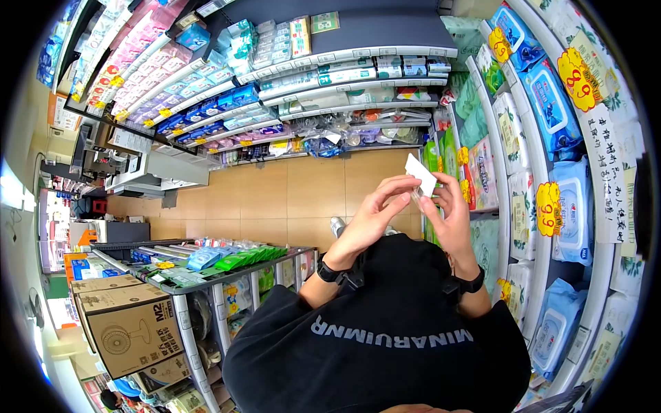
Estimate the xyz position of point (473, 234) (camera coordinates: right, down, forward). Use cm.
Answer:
(54.4, 10.5, 64.7)

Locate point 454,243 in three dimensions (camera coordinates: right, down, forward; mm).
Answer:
(206, 61, 297)

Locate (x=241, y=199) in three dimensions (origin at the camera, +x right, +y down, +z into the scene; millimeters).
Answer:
(-794, -55, 1875)

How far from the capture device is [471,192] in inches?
26.53

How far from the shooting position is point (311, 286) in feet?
1.365

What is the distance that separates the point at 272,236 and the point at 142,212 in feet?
7.284

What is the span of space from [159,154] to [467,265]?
2.136 meters

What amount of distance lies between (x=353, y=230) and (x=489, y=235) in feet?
1.712

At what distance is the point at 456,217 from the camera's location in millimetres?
292

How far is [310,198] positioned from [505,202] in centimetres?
141.9

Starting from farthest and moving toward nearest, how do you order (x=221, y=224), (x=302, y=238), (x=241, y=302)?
(x=221, y=224), (x=302, y=238), (x=241, y=302)

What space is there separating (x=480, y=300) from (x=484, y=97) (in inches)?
21.64

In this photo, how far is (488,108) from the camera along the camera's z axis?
0.432 metres

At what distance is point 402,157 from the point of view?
1.563m

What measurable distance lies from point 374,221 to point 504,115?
468mm

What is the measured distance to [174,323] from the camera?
43.6cm

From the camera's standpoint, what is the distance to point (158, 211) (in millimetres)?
2248

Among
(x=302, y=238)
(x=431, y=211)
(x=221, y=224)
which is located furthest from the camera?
(x=221, y=224)

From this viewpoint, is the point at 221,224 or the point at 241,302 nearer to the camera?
the point at 241,302

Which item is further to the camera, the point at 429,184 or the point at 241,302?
the point at 241,302

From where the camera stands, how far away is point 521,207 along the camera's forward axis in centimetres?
34.2

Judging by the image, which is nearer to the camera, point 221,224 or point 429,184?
point 429,184

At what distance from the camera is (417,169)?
36.3 cm
